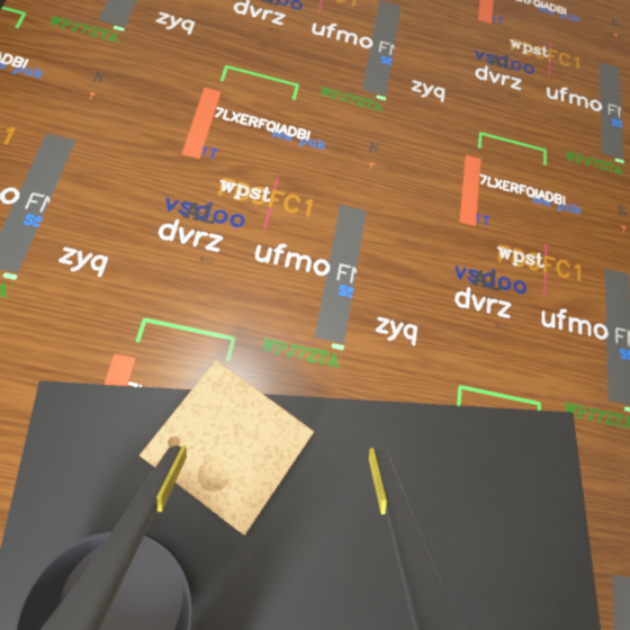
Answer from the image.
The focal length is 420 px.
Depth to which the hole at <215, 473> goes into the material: 0.3 centimeters
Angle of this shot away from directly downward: 18°
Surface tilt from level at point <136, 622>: 0°
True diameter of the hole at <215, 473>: 2.5 centimeters
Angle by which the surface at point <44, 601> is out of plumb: 19°
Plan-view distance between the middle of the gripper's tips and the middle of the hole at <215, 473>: 4.5 centimeters
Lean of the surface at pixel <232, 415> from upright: 90°
